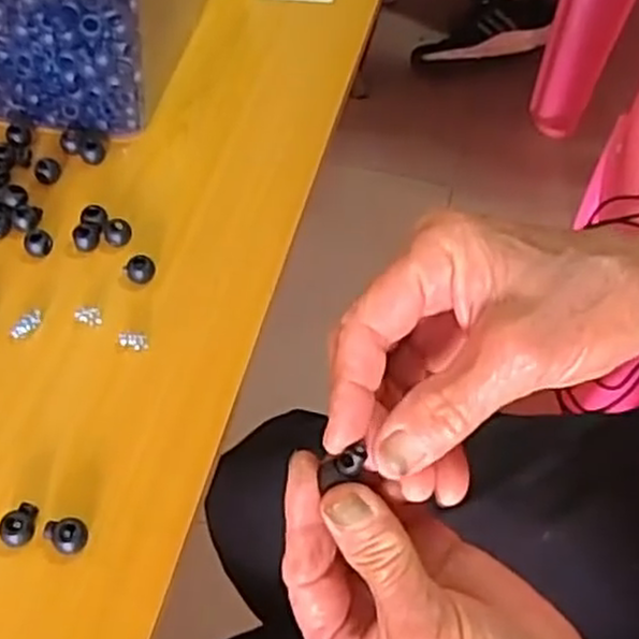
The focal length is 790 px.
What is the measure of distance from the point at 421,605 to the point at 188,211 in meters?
0.269

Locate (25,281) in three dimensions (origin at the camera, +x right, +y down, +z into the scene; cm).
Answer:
(-16.4, -2.1, 42.0)

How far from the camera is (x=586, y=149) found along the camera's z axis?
118.8 centimetres

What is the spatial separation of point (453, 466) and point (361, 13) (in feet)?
1.344

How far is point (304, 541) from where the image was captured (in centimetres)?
28.6

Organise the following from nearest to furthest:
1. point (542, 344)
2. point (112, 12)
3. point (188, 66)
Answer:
point (542, 344), point (112, 12), point (188, 66)

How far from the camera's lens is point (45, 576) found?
1.089ft

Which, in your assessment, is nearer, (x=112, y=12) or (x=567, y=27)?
(x=112, y=12)

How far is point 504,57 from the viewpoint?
127.0cm

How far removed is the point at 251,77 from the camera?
53.9cm

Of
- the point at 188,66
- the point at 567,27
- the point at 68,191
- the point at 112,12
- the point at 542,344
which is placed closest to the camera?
the point at 542,344

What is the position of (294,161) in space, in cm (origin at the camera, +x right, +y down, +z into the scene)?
(-1.8, -9.9, 49.3)

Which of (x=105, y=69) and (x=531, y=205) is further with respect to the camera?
(x=531, y=205)

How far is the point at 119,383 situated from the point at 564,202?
0.909 m

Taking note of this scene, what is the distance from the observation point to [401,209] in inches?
45.23

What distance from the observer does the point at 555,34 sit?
1.140 metres

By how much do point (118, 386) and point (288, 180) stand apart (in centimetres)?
17.3

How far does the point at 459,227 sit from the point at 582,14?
3.204ft

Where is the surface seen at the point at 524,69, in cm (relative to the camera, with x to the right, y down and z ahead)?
(31.0, -38.8, 127.3)

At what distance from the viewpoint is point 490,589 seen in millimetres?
310

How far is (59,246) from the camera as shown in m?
0.435

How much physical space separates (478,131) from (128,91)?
2.839 ft

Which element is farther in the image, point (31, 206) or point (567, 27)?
point (567, 27)
